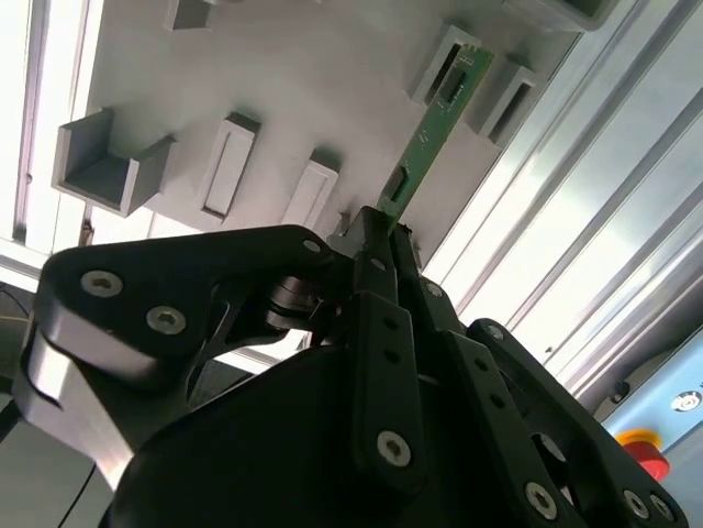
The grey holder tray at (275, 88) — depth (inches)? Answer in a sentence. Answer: It's 8.6 inches away.
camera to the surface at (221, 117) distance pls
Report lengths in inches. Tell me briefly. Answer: Roughly 8.9 inches from the viewpoint.
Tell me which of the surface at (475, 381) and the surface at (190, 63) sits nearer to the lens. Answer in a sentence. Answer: It's the surface at (475, 381).
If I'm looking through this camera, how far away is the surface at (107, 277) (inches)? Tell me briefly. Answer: 3.0 inches from the camera.
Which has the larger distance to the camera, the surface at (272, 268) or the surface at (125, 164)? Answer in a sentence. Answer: I'd go with the surface at (125, 164).
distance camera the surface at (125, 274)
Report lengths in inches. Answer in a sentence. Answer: It's roughly 3.1 inches from the lens.
